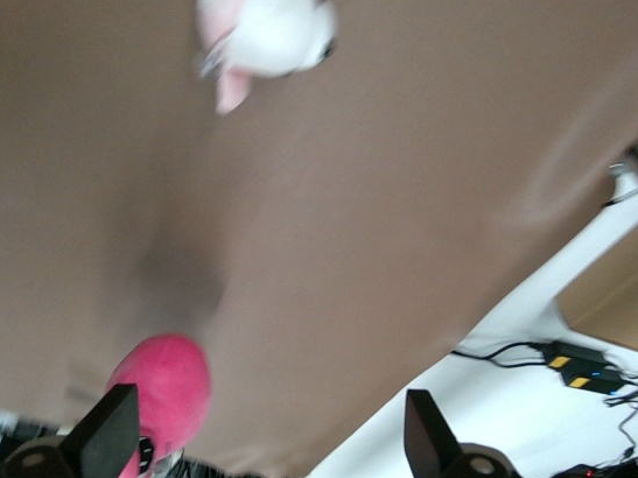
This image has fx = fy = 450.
<question>The small pale pink-and-white dog plush at (264, 20) — left of the gripper or not?
(1) Yes
(2) No</question>
<answer>1</answer>
<question>up/down in my cam frame to face the small pale pink-and-white dog plush at (264, 20)
(1) up
(2) down</question>
<answer>1</answer>
<question>What's the approach-axis offset to the small pale pink-and-white dog plush at (264, 20) from the fingertips?
(1) 183 millimeters
(2) 46 millimeters
(3) 366 millimeters
(4) 92 millimeters</question>
<answer>1</answer>
